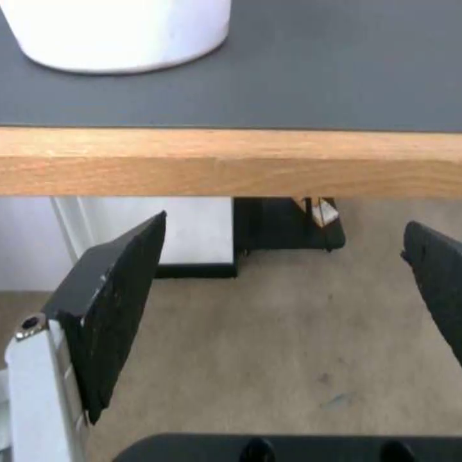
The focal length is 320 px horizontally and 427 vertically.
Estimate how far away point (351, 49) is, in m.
0.30
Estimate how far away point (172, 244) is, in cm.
114.5
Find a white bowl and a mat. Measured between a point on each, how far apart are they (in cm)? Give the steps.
White bowl: at (116, 31), depth ~ 21.7 cm
Mat: at (311, 70), depth ~ 26.0 cm
Offset in the image plane ~ 14.3 cm
Depth offset = 26.0 - 21.7 = 4.3 cm
Distance = sqrt(offset in the image plane**2 + depth offset**2) = sqrt(14.3**2 + 4.3**2) = 14.9 cm
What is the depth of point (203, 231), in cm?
112.6
